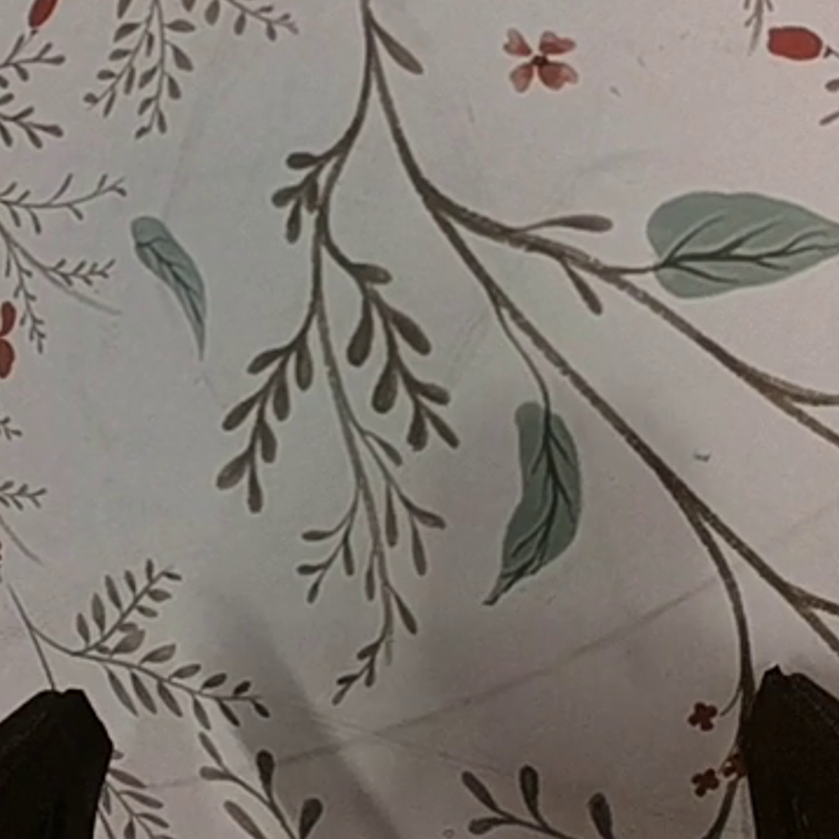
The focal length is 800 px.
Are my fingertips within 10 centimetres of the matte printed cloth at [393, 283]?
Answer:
yes
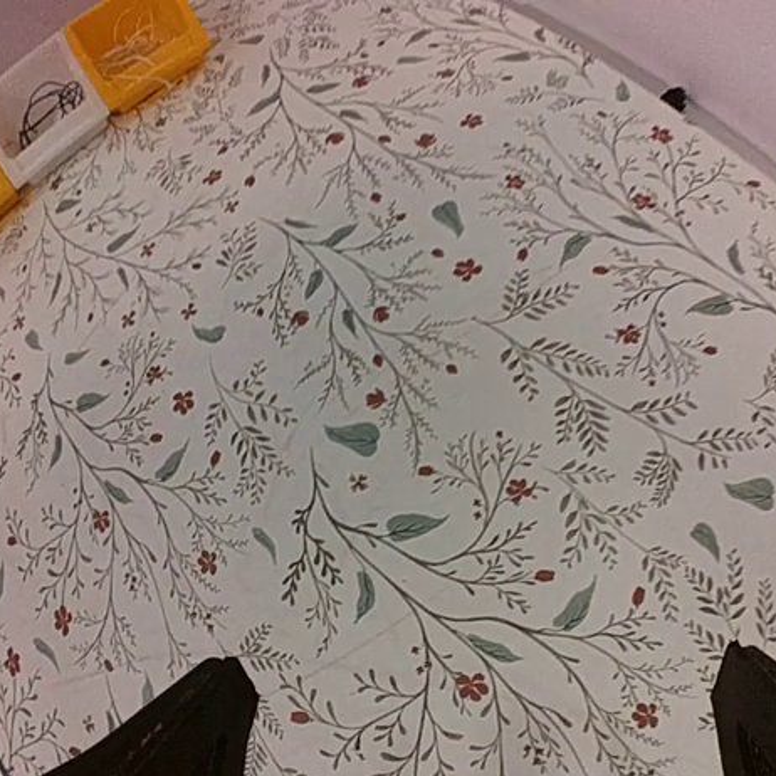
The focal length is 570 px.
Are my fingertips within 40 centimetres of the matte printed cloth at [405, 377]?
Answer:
yes
